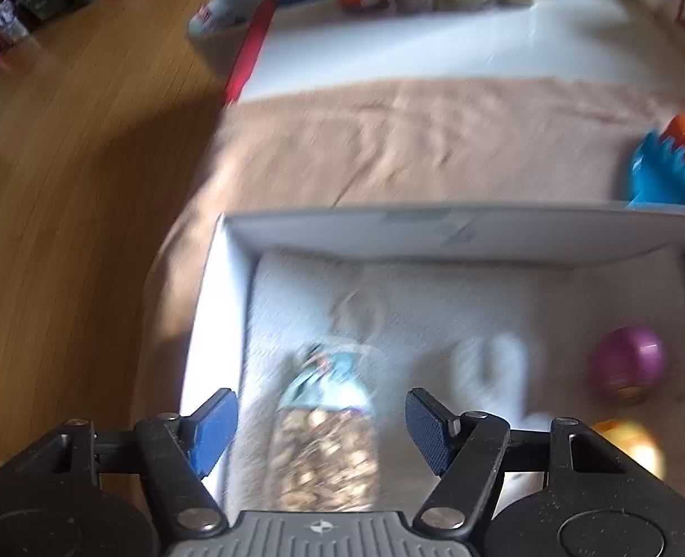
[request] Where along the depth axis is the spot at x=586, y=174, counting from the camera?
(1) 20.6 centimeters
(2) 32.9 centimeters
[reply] 2
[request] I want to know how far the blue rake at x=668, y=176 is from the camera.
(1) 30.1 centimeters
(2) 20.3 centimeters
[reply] 1
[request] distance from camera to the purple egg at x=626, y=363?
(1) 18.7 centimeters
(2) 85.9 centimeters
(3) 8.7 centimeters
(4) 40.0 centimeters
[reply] 1
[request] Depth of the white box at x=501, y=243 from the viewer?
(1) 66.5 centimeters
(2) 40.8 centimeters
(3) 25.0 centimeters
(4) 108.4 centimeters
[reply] 3
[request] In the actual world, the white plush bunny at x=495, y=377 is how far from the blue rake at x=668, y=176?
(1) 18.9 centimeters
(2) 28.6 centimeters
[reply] 2
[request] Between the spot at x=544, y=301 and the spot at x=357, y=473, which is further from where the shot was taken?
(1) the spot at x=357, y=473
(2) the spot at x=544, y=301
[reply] 2
